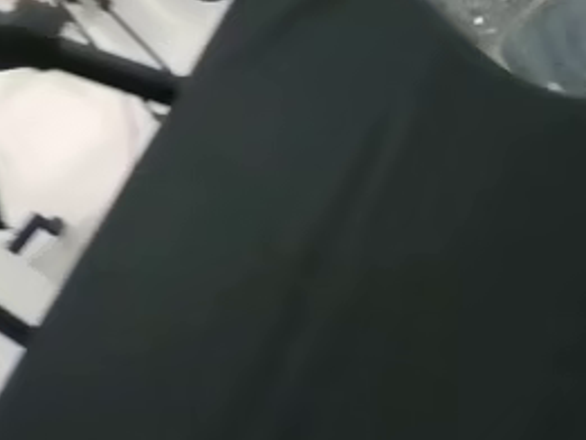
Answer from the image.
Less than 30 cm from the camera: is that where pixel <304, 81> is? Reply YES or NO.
NO
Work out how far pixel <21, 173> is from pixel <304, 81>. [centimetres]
385.1 cm
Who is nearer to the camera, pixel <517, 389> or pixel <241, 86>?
pixel <517, 389>
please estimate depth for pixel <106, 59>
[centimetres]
72.9 cm
